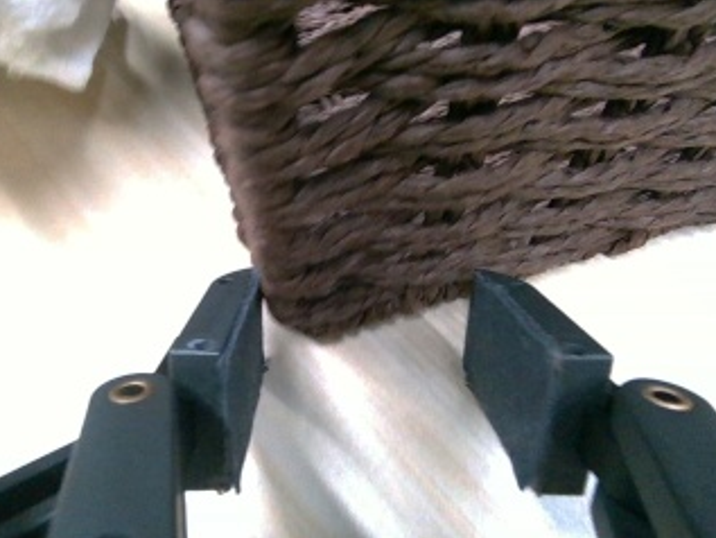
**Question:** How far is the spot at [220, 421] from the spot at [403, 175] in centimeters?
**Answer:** Around 4.2 cm

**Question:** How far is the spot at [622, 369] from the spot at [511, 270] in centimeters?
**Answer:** Around 2.9 cm

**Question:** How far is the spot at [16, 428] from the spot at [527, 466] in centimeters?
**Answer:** Around 10.0 cm

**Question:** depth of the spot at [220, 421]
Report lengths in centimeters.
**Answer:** Around 6.4 cm

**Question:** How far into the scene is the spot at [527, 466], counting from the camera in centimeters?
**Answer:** Around 7.6 cm

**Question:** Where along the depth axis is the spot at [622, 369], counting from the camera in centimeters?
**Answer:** Around 10.0 cm

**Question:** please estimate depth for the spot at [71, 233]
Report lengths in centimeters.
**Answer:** Around 12.2 cm

